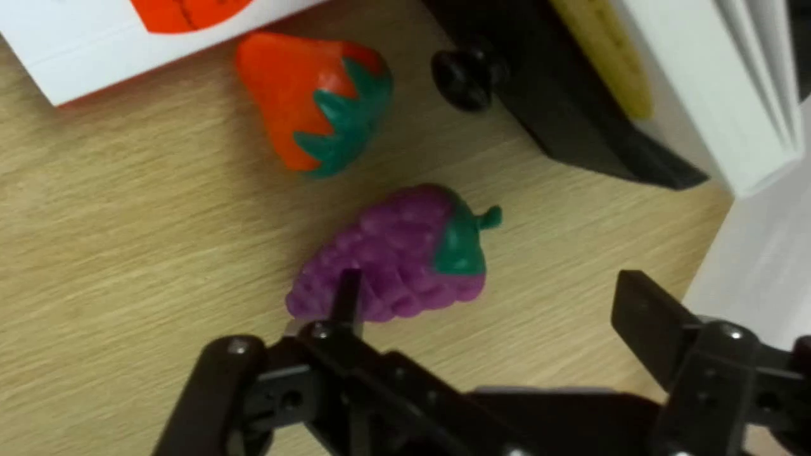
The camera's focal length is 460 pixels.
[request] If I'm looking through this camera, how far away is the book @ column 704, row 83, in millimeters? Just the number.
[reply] 77
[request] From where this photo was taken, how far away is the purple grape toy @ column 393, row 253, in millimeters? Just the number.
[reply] 162
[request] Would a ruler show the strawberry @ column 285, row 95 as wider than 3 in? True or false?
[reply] False.
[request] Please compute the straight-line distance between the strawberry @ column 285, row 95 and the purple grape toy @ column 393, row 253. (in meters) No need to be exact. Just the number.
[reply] 0.06
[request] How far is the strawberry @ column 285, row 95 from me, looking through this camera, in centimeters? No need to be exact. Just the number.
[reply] 13
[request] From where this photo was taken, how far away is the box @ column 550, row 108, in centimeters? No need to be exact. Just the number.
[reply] 14
